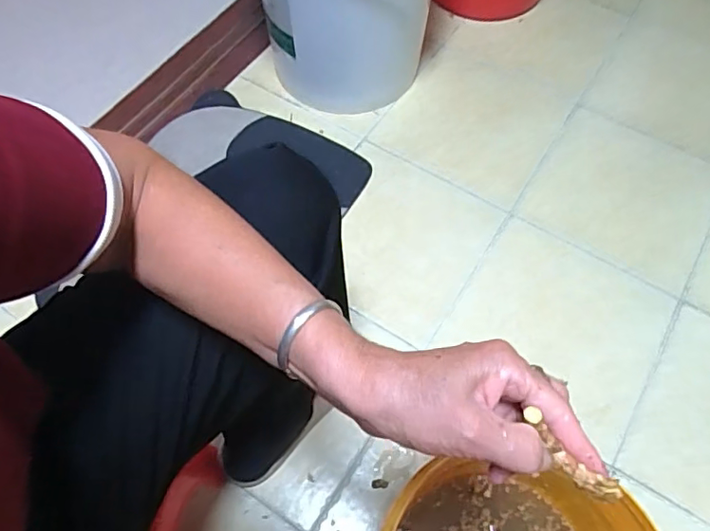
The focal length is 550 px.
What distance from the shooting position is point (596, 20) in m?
1.190

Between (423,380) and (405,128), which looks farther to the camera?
(405,128)

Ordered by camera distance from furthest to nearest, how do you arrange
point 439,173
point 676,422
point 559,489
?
point 439,173 → point 676,422 → point 559,489

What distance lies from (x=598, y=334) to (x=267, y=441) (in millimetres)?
527

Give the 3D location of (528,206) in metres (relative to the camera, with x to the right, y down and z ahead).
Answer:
(0.298, -0.102, 0.936)

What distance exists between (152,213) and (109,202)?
1.20 inches

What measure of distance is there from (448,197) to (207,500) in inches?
23.81

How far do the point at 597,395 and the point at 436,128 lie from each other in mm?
541

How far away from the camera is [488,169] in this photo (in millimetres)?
983

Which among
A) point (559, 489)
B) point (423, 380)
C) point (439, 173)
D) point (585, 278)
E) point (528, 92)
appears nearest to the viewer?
point (423, 380)

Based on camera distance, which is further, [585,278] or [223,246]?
[585,278]

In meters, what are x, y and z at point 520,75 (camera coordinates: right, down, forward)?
(0.337, -0.387, 1.109)

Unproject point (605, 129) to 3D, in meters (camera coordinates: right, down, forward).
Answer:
(0.479, -0.261, 1.045)

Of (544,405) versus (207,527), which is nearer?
(544,405)

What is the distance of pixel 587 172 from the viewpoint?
0.995m

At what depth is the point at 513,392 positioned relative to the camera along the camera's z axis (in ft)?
0.970

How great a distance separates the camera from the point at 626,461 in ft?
2.480

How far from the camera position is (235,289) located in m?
0.329

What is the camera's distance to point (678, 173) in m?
1.005

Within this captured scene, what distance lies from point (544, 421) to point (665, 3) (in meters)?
1.309

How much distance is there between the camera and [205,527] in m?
0.691

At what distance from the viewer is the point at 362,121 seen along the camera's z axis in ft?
3.369

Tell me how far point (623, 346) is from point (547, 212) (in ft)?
0.819
